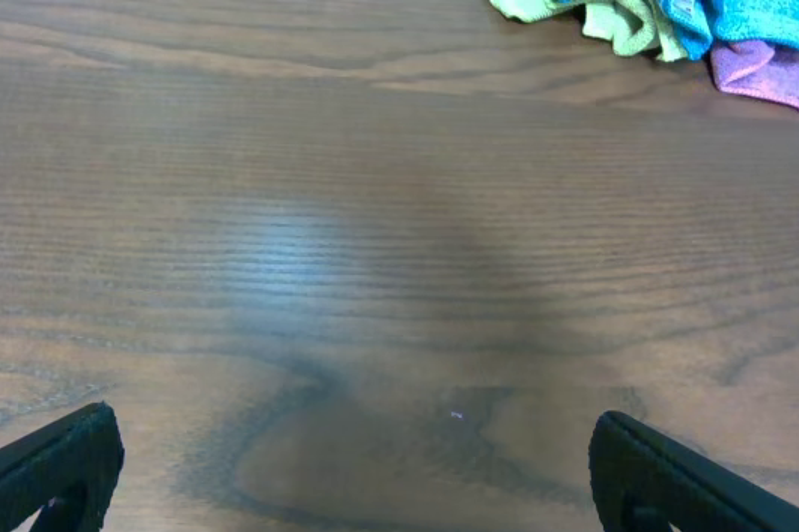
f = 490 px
the cloth at (x=757, y=68) depth = 0.32 m
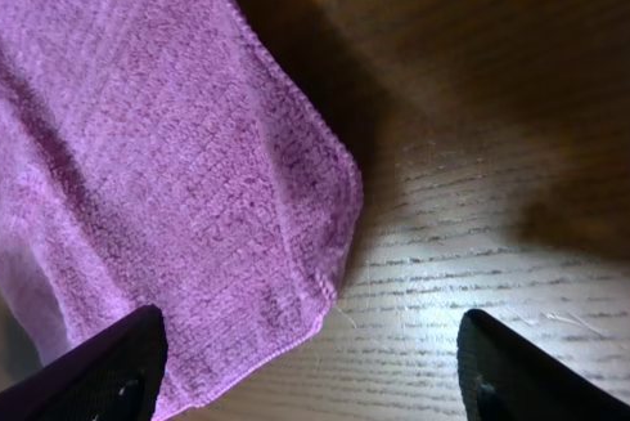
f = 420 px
the cloth at (x=134, y=162) depth = 0.18 m
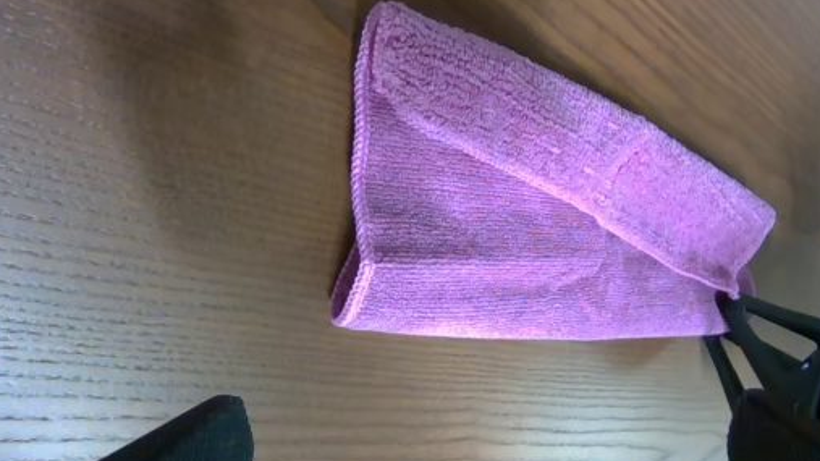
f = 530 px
the cloth at (x=552, y=228) depth = 0.25 m
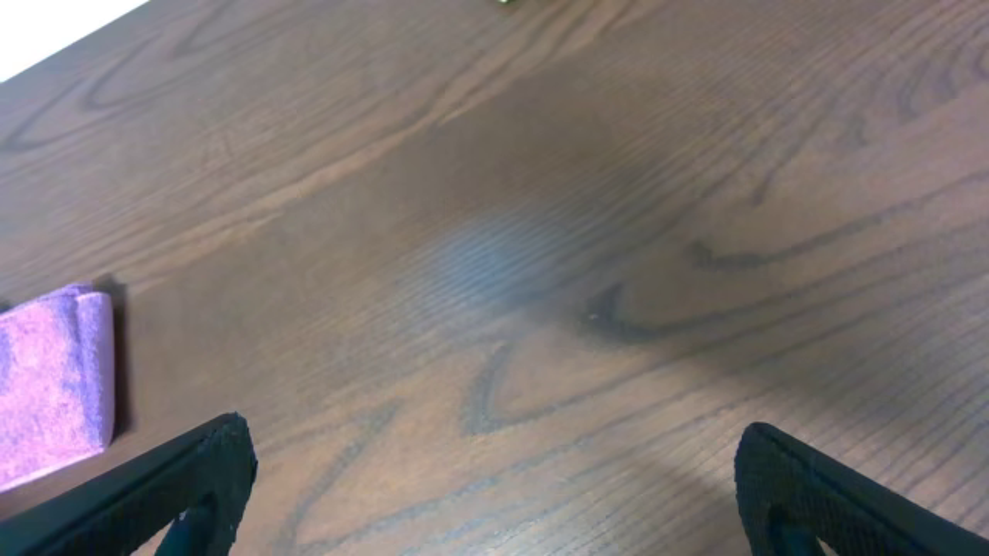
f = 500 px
the cloth at (x=56, y=329) depth = 0.35 m
